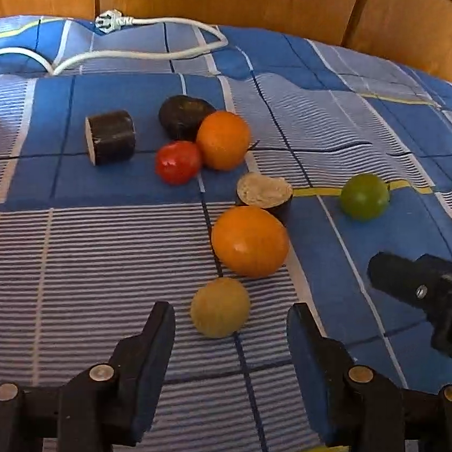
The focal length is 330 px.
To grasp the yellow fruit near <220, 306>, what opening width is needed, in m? 0.027 m
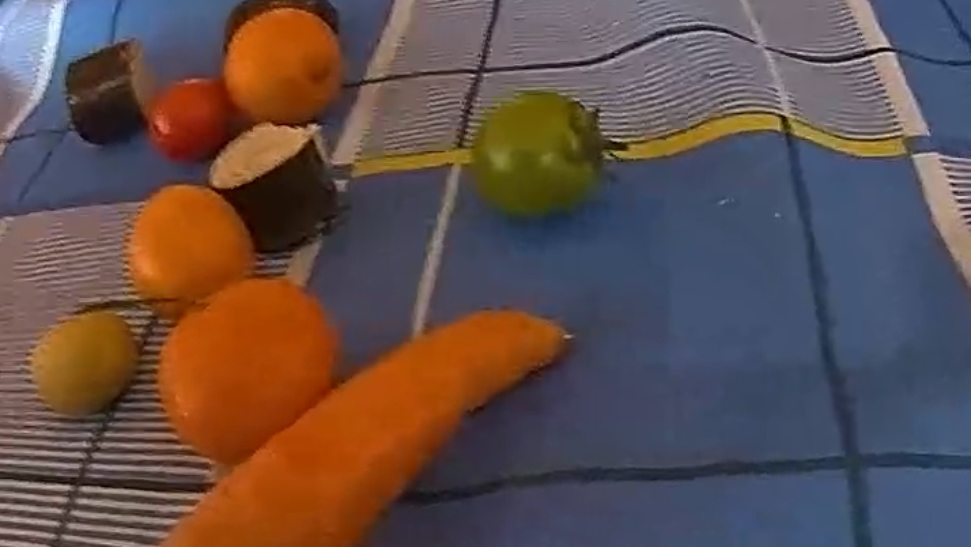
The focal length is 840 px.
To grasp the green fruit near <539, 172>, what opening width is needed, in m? 0.034 m
